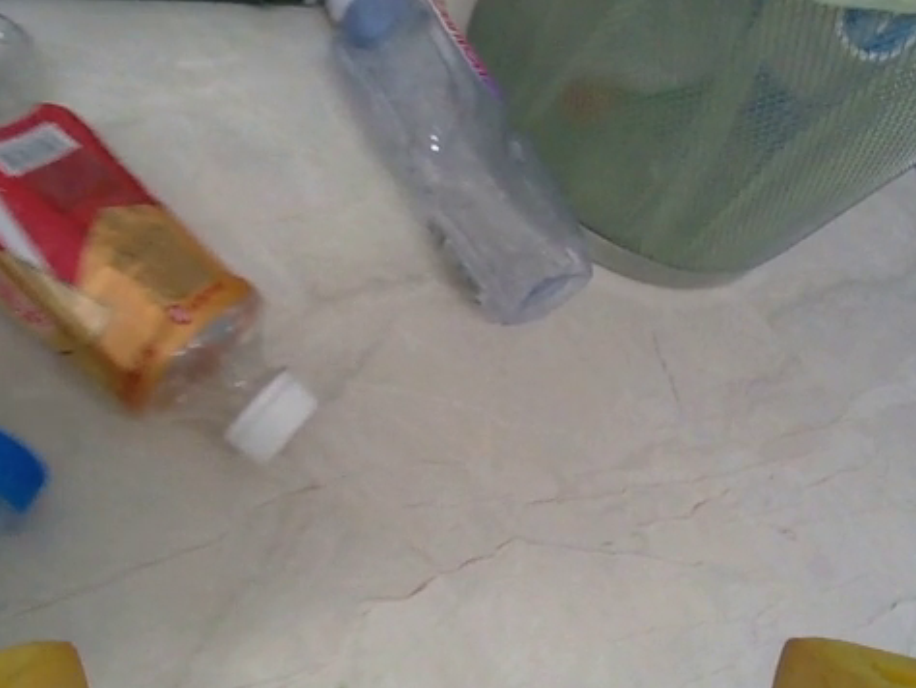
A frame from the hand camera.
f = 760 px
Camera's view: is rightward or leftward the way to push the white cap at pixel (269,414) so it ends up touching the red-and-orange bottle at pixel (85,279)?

leftward

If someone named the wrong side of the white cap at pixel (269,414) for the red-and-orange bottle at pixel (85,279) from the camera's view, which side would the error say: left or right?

right

